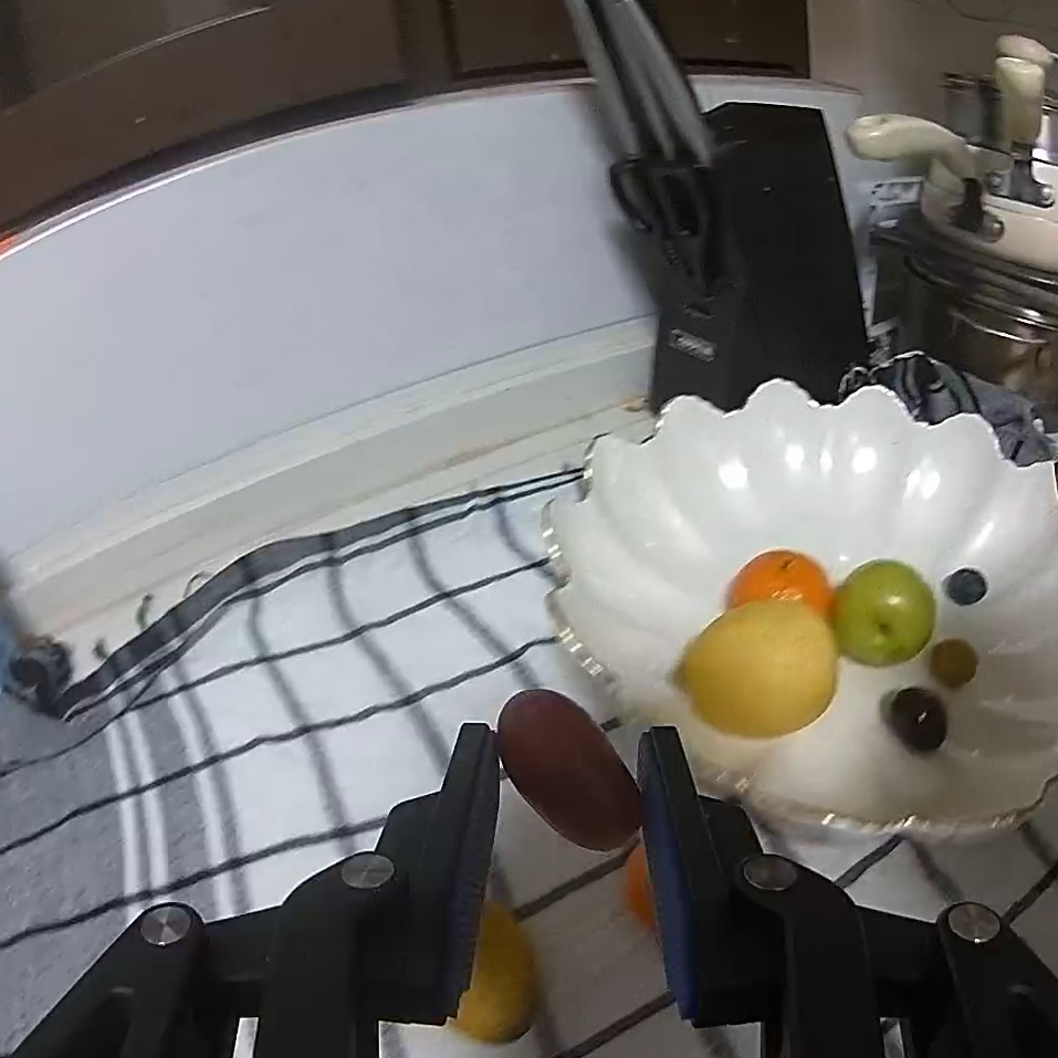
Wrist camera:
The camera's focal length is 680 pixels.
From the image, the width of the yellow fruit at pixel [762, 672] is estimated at 6 cm.
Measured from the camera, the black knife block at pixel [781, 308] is 41 cm away.
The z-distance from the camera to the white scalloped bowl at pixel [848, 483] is 38 cm.
